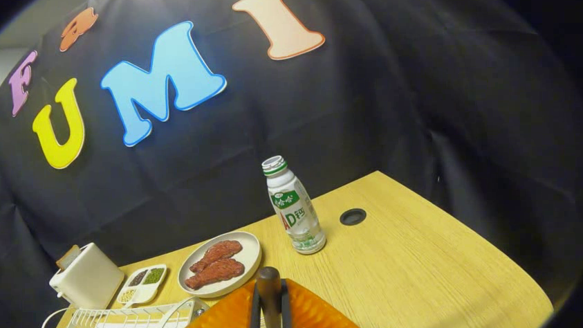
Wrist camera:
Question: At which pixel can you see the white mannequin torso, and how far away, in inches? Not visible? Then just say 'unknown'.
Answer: unknown

Question: Tell me how far into the scene the surface at (392, 126) sits, measured from the camera. A rough figure will do.
Answer: 24 in

Question: What is the distance between the camera and the bottle? A rough figure will do. Not visible? Then just say 'unknown'.
Answer: 13 in

